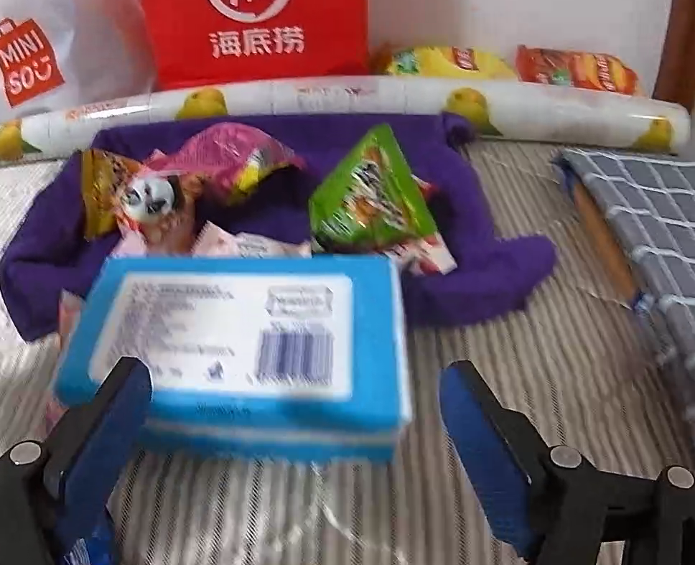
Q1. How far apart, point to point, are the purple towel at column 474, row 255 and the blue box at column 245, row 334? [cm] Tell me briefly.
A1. Roughly 14.4 cm in a straight line.

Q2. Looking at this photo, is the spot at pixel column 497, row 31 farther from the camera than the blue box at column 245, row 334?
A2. yep

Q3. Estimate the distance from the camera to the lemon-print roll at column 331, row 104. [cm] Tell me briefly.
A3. I'd estimate 37.7 cm.

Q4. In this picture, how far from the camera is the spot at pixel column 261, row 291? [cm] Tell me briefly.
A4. Maybe 20.0 cm.

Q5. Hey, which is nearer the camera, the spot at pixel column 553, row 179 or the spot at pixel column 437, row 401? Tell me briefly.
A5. It's the spot at pixel column 437, row 401.

